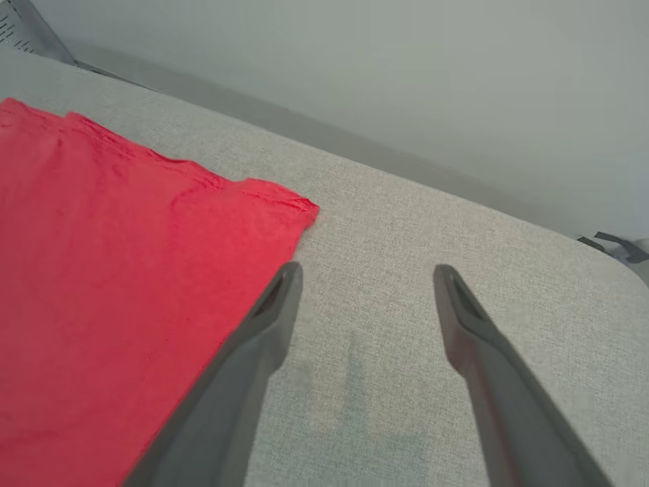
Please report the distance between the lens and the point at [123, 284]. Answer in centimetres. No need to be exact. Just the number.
28
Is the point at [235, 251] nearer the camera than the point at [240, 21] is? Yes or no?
yes
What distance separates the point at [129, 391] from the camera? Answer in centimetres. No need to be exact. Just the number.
25
